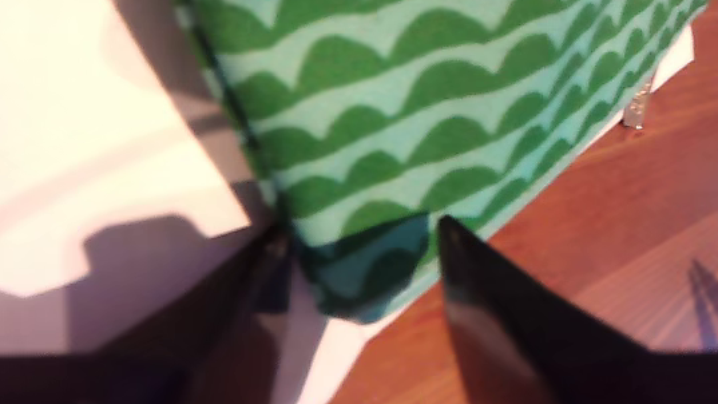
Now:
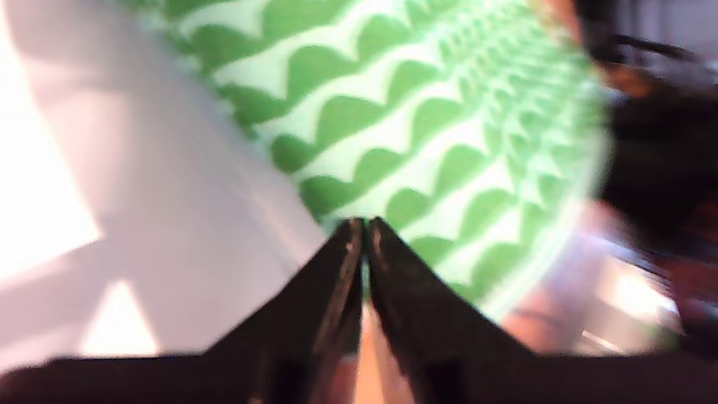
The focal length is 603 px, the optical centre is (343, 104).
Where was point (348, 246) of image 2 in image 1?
on the gripper
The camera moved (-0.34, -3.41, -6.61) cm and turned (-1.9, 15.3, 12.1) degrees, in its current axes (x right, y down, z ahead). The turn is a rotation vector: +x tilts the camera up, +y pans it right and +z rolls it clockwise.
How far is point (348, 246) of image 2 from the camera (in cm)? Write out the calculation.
In image 1: it moves with the camera, so can't triangulate
Depth by eye ≈ 11.5 cm
